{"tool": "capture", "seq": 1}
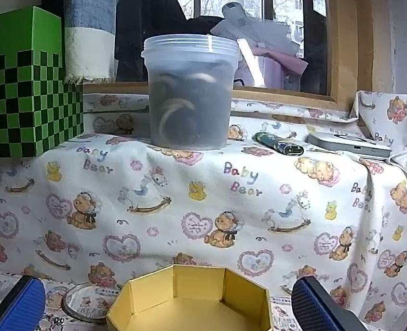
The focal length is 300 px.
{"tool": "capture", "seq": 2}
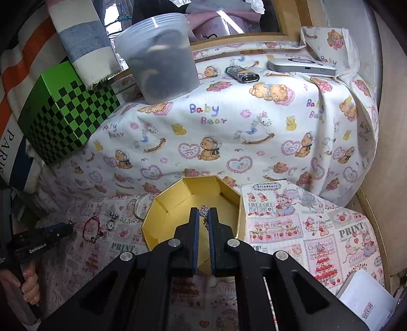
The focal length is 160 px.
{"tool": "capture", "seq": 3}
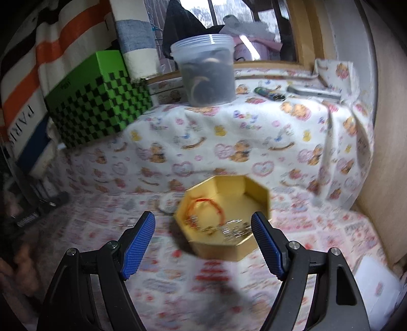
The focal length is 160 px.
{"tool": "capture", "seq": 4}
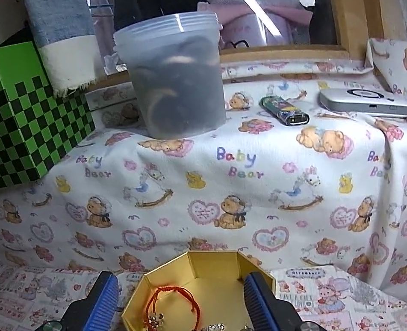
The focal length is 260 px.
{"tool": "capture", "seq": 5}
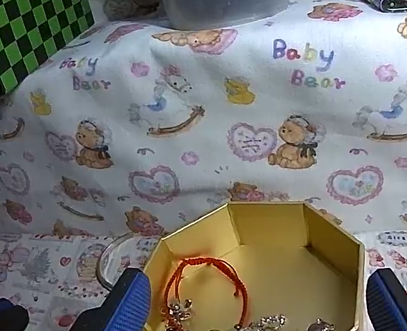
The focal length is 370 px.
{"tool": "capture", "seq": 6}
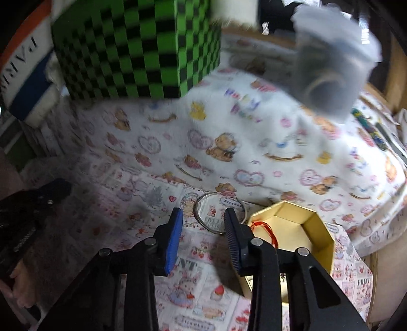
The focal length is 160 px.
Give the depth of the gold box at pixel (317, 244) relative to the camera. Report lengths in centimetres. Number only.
15.2
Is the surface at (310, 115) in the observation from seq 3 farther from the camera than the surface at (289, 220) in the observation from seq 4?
no
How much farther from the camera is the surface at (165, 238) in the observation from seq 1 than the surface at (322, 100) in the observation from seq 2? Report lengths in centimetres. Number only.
14.5
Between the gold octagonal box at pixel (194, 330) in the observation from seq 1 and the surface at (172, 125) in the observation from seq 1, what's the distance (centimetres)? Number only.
18.0
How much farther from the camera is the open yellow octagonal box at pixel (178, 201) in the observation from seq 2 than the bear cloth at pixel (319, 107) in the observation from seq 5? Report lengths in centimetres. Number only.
4.4
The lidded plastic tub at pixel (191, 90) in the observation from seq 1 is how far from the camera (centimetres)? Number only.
25.7
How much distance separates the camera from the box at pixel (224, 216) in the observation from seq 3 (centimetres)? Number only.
22.0
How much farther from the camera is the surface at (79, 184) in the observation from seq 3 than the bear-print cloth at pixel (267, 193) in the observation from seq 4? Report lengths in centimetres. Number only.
11.2
